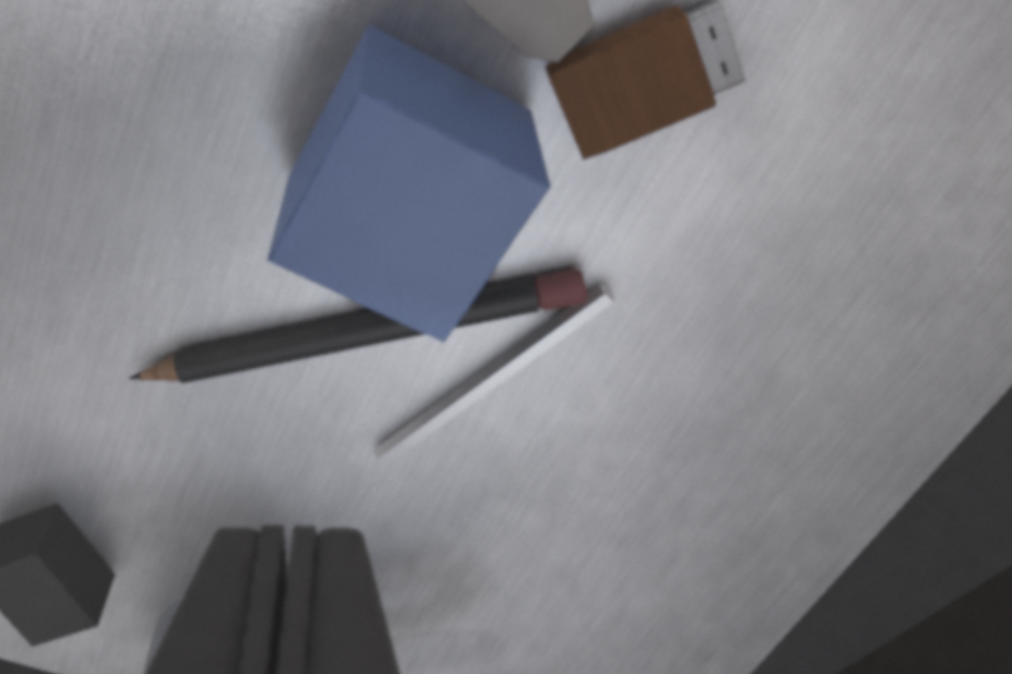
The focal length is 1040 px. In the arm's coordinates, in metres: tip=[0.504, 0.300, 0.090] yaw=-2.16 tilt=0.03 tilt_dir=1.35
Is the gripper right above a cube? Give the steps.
Cube: pixel (409, 186)
Spot straight below the gripper: (345, 175)
Error right in the image ≈ 0.012 m
Error up in the image ≈ -0.002 m
Image right, in the arm's axes = (cos(yaw), sin(yaw)) = (cos(-2.16), sin(-2.16)) = (-0.556, -0.831)
Image up, in the arm's axes = (-sin(yaw), cos(yaw)) = (0.831, -0.556)
Move = error right × image right + error up × image up = 0.012 × (-0.556, -0.831) + (-0.002) × (0.831, -0.556) = (-0.008, -0.009) m
Target = tip + move = (0.504, 0.300) + (-0.008, -0.009) = (0.496, 0.291) m
Distance to move = √((-0.008)² + (-0.009)²) = 0.012 m
Lined up (within 0.02 m)? 0.012 < 0.02, so yes
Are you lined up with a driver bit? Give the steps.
Driver bit: pixel (495, 374)
Spot straight below the gripper: (345, 175)
Error right in the image ≈ 0.034 m
Error up in the image ≈ -0.070 m
Image right, in the arm's axes = (cos(yaw), sin(yaw)) = (cos(-2.16), sin(-2.16)) = (-0.556, -0.831)
Image up, in the arm's axes = (-sin(yaw), cos(yaw)) = (0.831, -0.556)
Move = error right × image right + error up × image up = 0.034 × (-0.556, -0.831) + (-0.070) × (0.831, -0.556) = (-0.077, 0.011) m
Target = tip + move = (0.504, 0.300) + (-0.077, 0.011) = (0.427, 0.311) m
Distance to move = √((-0.077)² + 0.011²) = 0.078 m
Lined up (within 0.02 m)? 0.078 ≥ 0.02, so no
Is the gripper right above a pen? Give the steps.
Pen: pixel (360, 332)
Spot straight below the gripper: (345, 175)
Error right in the image ≈ 0.000 m
Error up in the image ≈ -0.056 m
Image right, in the arm's axes = (cos(yaw), sin(yaw)) = (cos(-2.16), sin(-2.16)) = (-0.556, -0.831)
Image up, in the arm's axes = (-sin(yaw), cos(yaw)) = (0.831, -0.556)
Move = error right × image right + error up × image up = 0.000 × (-0.556, -0.831) + (-0.056) × (0.831, -0.556) = (-0.047, 0.031) m
Target = tip + move = (0.504, 0.300) + (-0.047, 0.031) = (0.457, 0.331) m
Distance to move = √((-0.047)² + 0.031²) = 0.056 m
Lined up (within 0.02 m)? 0.056 ≥ 0.02, so no
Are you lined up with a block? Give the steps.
Block: pixel (42, 576)
Spot straight below the gripper: (345, 175)
Error right in the image ≈ -0.086 m
Error up in the image ≈ -0.129 m
Image right, in the arm's axes = (cos(yaw), sin(yaw)) = (cos(-2.16), sin(-2.16)) = (-0.556, -0.831)
Image up, in the arm's axes = (-sin(yaw), cos(yaw)) = (0.831, -0.556)
Move = error right × image right + error up × image up = -0.086 × (-0.556, -0.831) + (-0.129) × (0.831, -0.556) = (-0.059, 0.143) m
Target = tip + move = (0.504, 0.300) + (-0.059, 0.143) = (0.445, 0.443) m
Distance to move = √((-0.059)² + 0.143²) = 0.155 m
Lined up (within 0.02 m)? 0.155 ≥ 0.02, so no
